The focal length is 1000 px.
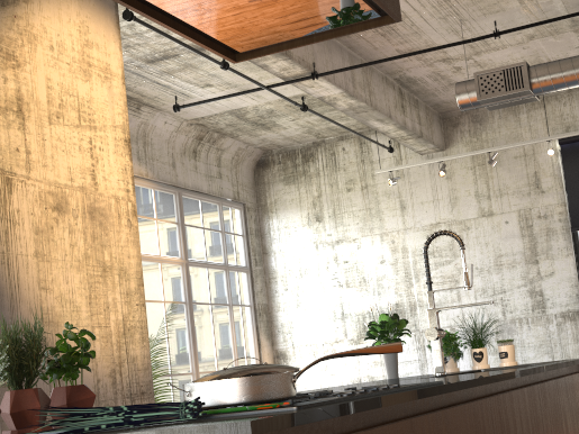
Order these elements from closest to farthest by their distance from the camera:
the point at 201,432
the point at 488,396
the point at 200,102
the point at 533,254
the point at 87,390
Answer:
the point at 201,432 → the point at 87,390 → the point at 488,396 → the point at 200,102 → the point at 533,254

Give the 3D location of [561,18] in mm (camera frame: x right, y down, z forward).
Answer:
(2737, -1992, 10054)

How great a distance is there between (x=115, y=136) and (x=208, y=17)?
350 cm

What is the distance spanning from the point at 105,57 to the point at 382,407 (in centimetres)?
477

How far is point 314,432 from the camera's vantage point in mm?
2068

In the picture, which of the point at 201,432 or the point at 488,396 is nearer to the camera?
the point at 201,432

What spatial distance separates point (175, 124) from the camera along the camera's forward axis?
48.3 feet

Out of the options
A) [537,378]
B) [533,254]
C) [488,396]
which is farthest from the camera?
[533,254]

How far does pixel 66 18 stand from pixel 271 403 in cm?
466

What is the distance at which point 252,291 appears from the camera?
16.7m

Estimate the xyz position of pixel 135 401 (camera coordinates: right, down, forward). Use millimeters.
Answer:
(-986, 1186, 6363)

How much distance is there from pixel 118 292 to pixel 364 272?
10.2 metres

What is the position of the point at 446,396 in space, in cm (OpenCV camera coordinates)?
(48, 55, 300)

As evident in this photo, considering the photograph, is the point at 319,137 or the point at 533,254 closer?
the point at 533,254

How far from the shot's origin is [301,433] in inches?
79.2

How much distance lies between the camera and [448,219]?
1582 centimetres

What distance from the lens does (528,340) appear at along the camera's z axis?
15.1 metres

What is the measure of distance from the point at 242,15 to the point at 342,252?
13.3 m

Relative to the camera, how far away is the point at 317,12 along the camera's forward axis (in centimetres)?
337

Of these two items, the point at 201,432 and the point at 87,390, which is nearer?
the point at 201,432

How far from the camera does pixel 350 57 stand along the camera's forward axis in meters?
12.4

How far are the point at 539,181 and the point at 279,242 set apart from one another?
4475 millimetres

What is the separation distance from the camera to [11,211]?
18.3ft
